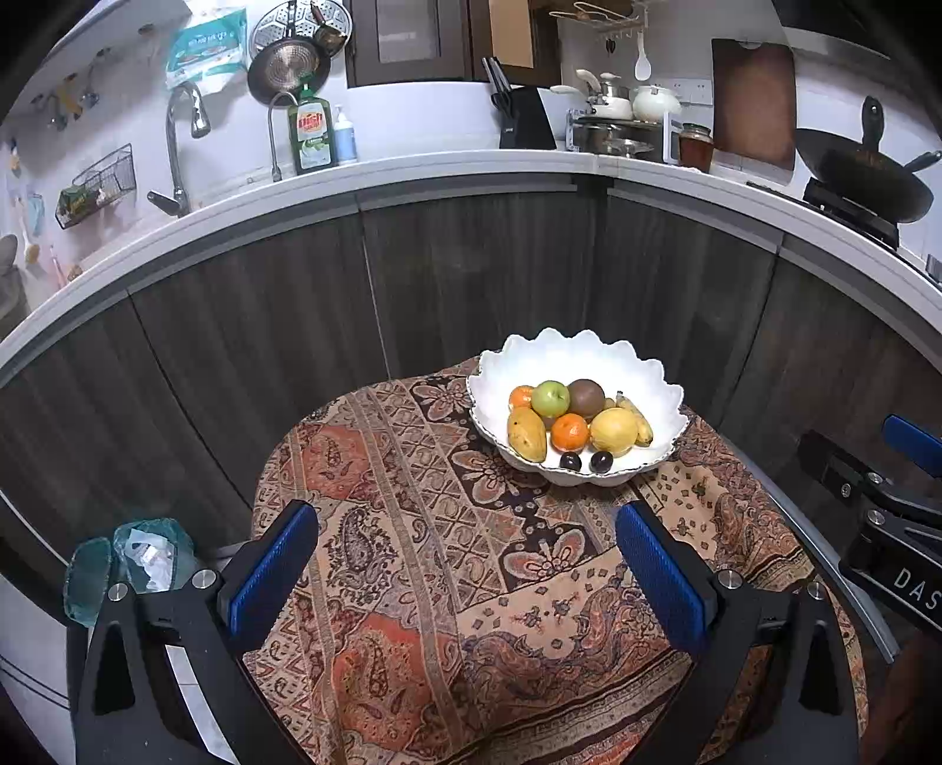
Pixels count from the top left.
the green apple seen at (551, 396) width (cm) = 4.6
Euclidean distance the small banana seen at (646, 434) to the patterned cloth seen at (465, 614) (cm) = 29.5
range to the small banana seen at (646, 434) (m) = 0.409
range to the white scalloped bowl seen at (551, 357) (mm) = 537
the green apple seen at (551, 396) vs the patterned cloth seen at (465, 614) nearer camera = patterned cloth
